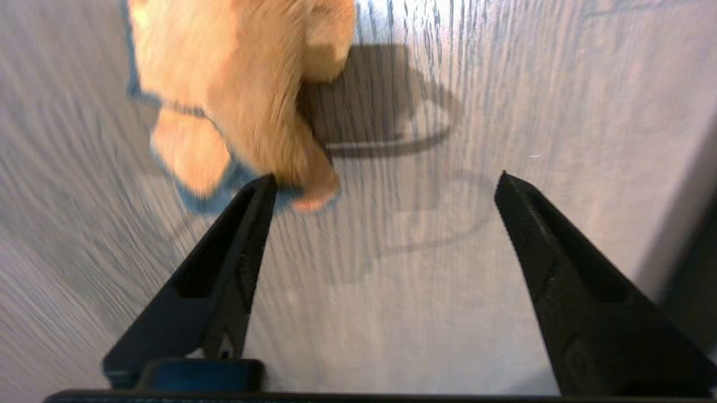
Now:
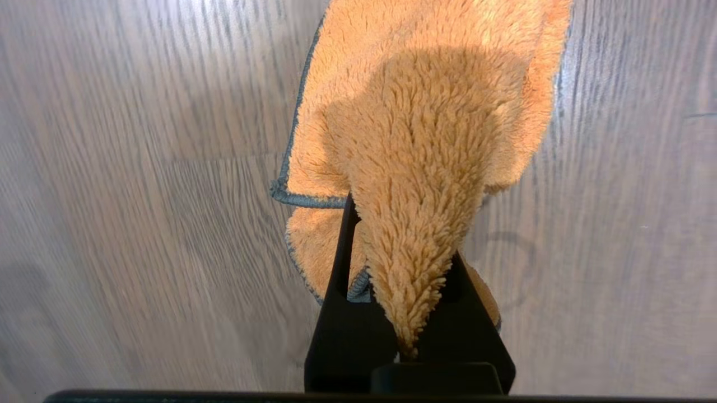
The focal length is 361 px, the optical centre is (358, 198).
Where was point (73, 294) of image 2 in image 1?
out of view
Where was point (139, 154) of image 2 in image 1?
out of view
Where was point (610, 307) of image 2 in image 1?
[501, 241]
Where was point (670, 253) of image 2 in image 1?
[561, 180]
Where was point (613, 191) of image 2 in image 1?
[503, 117]
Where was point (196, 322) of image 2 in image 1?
[24, 328]
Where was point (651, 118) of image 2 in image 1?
[546, 21]
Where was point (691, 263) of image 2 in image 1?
[580, 187]
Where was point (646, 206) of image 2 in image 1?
[538, 132]
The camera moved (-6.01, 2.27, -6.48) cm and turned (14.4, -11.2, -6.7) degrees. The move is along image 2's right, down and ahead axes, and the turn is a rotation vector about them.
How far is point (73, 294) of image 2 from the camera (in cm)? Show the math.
In image 1: out of view, so can't triangulate
Estimated depth ≈ 37.6 cm
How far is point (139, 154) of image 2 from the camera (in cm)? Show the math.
In image 1: out of view, so can't triangulate
Estimated depth ≈ 31.2 cm
